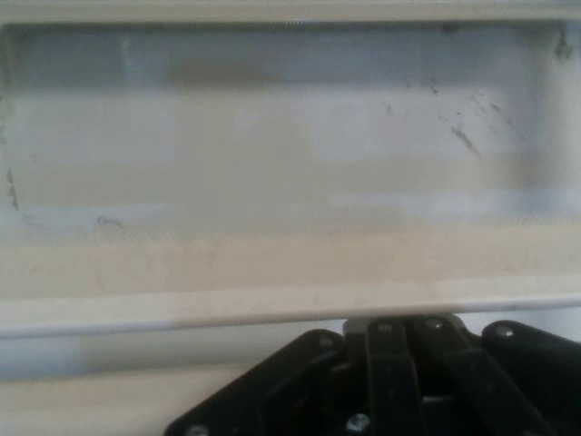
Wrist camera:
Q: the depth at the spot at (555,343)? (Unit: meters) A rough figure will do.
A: Close to 0.13 meters.
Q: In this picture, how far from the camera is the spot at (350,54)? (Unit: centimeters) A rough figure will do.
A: The depth is 23 centimeters.
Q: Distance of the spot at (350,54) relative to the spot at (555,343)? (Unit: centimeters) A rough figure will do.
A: I get 15 centimeters.
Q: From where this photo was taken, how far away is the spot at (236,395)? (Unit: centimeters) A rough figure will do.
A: Looks like 11 centimeters.
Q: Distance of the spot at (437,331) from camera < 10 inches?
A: Yep
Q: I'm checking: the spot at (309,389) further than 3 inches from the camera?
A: Yep
